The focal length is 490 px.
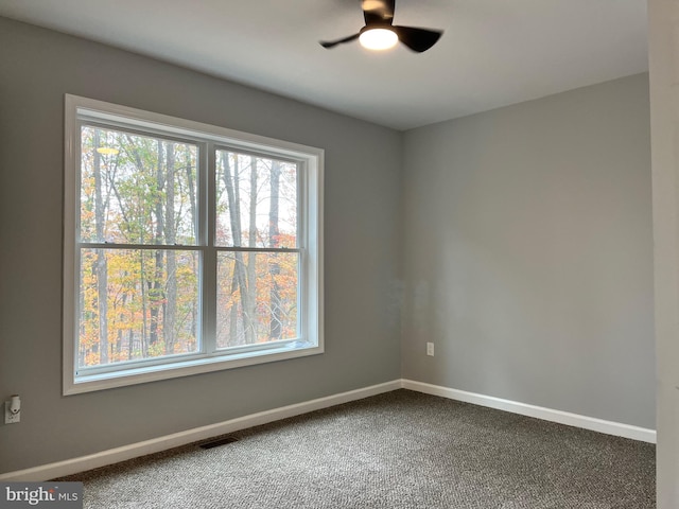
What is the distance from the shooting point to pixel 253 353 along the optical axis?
371 cm

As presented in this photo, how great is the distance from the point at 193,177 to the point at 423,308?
7.90 feet

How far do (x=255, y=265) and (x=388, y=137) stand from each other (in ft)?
6.18

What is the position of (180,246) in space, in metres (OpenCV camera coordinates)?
(-1.08, -0.05, 3.36)

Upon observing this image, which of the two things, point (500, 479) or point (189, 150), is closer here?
point (500, 479)

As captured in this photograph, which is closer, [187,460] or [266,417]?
[187,460]

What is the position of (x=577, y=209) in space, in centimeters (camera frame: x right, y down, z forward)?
(177, -34, 366)

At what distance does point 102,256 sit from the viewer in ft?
9.96

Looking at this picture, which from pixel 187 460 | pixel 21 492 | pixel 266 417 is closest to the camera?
pixel 21 492

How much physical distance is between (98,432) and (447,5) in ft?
10.0

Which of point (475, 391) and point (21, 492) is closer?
point (21, 492)

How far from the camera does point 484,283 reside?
4199mm

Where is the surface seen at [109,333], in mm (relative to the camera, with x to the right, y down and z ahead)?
(-1429, 492, 3066)

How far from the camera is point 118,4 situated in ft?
8.16

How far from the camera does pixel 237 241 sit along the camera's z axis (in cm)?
369

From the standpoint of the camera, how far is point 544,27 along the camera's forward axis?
2.71 metres

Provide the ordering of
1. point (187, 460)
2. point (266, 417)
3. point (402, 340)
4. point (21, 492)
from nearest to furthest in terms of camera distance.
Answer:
point (21, 492), point (187, 460), point (266, 417), point (402, 340)

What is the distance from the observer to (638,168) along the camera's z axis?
11.1 ft

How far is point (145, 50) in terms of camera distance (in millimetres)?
3016

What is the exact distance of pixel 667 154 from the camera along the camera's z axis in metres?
1.56

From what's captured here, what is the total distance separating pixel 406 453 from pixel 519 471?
663mm

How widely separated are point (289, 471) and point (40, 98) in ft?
8.19

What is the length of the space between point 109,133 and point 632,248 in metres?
3.54
